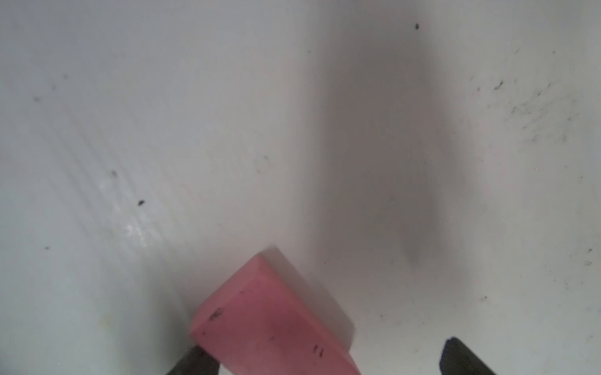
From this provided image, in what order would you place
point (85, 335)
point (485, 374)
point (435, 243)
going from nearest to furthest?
1. point (485, 374)
2. point (85, 335)
3. point (435, 243)

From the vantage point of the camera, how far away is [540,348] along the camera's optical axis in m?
0.136

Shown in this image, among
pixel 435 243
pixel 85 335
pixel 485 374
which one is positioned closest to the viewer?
pixel 485 374

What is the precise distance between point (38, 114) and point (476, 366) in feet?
0.454

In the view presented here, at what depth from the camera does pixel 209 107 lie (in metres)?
0.087

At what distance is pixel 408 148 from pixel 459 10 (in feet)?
0.179

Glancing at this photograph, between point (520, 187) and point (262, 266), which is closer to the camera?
point (262, 266)

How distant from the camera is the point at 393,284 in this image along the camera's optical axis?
11.0 centimetres

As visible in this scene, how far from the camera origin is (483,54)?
0.350 feet

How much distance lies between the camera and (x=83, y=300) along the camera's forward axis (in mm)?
87

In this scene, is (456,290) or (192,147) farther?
(456,290)

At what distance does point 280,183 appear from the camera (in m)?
0.095

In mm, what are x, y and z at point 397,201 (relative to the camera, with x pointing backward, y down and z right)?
(-106, 5, 40)

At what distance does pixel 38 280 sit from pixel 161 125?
54 mm

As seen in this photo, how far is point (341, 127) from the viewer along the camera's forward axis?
9.7 cm

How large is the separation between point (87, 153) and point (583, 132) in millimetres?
211

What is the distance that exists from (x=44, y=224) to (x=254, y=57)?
7.5 centimetres

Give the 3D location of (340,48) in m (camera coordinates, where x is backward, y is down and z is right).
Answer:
(-0.094, -0.045, 0.014)

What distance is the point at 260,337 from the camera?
85mm

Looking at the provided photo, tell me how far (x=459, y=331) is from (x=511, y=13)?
138mm

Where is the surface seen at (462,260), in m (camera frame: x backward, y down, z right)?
(-0.117, 0.032, 0.077)

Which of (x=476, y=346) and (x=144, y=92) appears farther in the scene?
(x=476, y=346)

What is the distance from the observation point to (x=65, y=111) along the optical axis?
8.0cm
